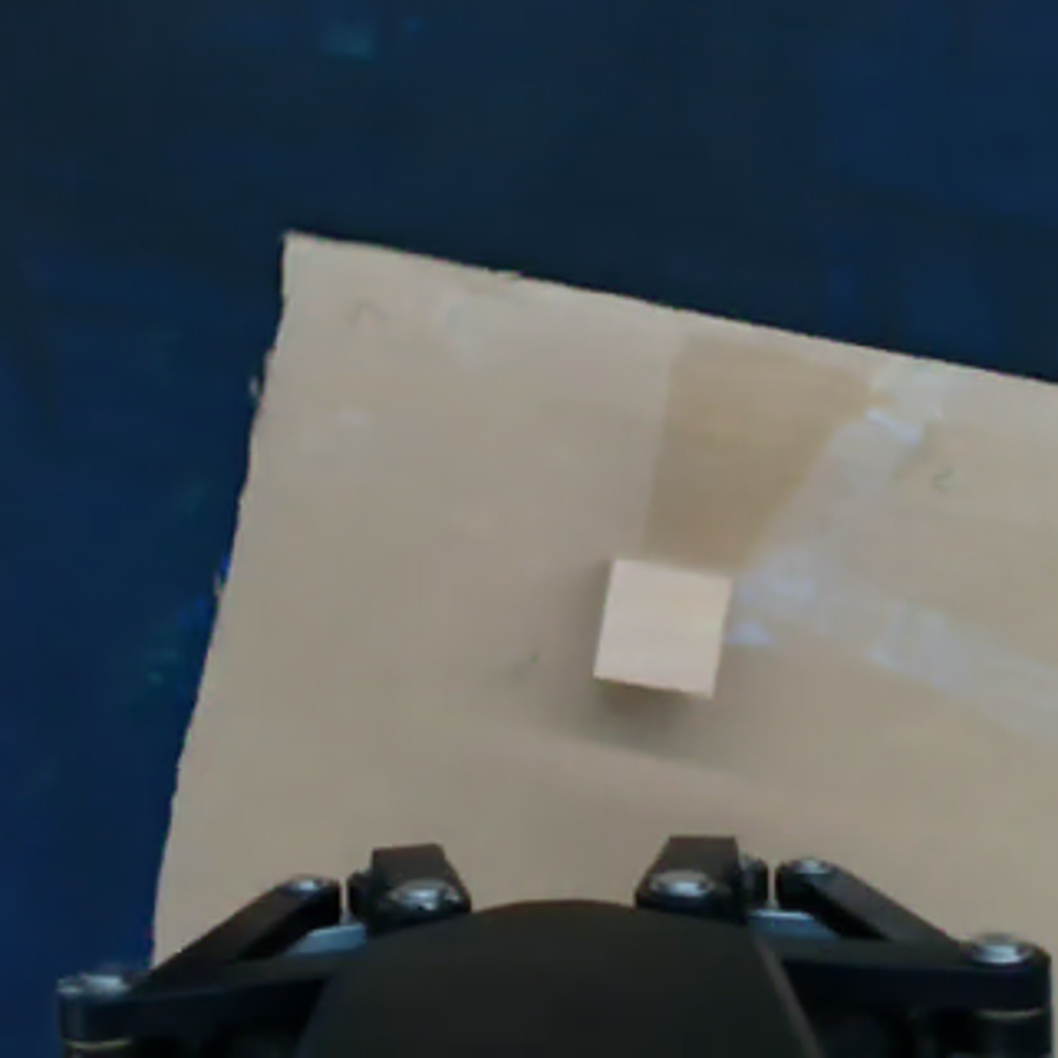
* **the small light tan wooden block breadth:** 3.0 centimetres.
